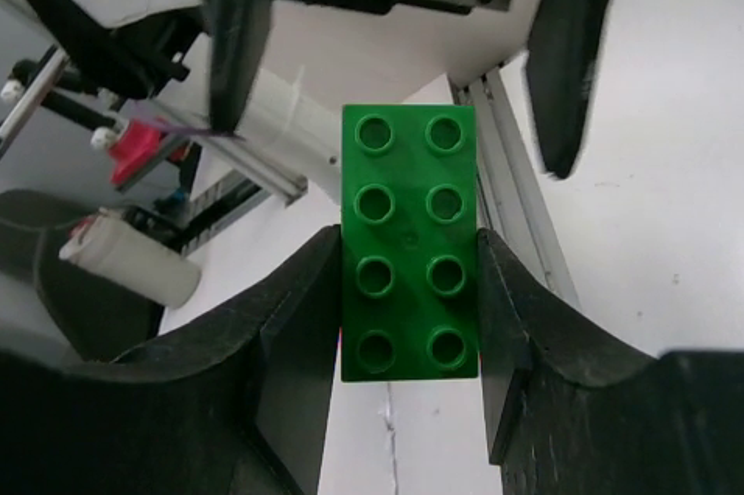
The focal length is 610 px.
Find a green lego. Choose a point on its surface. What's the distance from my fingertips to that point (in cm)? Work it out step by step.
Where the fingertips would meet: pixel (409, 242), depth ≈ 14.9 cm
Green lego: pixel (408, 203), depth ≈ 13.8 cm
Ahead = object depth - fingertip depth = 13.8 - 14.9 = -1.1 cm
Right of the fingertips ≈ 0.0 cm
Down from the fingertips ≈ -1.0 cm
Straight-line distance = √(ahead² + right² + down²) = √((-1.1)² + 0.0² + (-1.0)²) = 1.5 cm
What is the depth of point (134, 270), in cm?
90.9
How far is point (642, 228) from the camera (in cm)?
53.8
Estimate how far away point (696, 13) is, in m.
0.642
